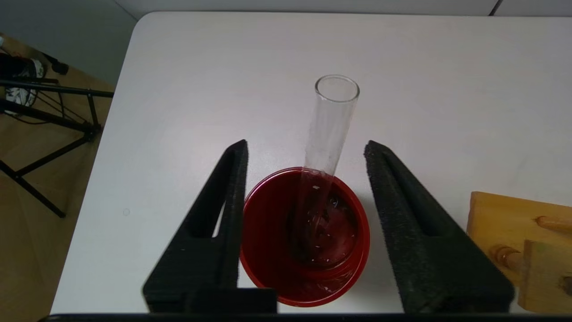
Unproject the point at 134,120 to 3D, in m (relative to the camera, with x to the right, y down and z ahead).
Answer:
(-0.177, -0.045, 0.341)

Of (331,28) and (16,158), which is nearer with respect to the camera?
(331,28)

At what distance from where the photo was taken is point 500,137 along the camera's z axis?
0.784ft

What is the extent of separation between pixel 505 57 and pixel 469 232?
0.155m

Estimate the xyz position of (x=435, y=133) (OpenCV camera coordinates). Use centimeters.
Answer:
(13.4, -2.3, 25.3)

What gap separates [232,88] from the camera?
0.316m

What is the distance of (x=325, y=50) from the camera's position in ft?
0.967

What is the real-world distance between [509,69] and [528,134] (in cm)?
5.9

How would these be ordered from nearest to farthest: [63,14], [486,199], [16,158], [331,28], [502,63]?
1. [486,199]
2. [502,63]
3. [331,28]
4. [63,14]
5. [16,158]

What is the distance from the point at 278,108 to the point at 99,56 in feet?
1.652

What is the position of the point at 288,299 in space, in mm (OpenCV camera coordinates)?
(3, 83, 170)

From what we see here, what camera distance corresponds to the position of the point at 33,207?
137.5 cm

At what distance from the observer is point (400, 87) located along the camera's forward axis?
268 millimetres

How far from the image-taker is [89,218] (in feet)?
1.082

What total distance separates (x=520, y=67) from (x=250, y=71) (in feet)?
0.821

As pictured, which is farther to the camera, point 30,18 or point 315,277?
point 30,18

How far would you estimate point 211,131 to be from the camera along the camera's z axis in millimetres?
312

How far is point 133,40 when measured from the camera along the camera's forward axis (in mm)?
367

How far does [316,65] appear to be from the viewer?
294 mm

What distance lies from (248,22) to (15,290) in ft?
5.583

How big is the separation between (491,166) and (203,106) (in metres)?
0.281

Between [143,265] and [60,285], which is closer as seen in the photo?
[143,265]

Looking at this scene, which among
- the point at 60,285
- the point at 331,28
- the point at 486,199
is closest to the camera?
the point at 486,199
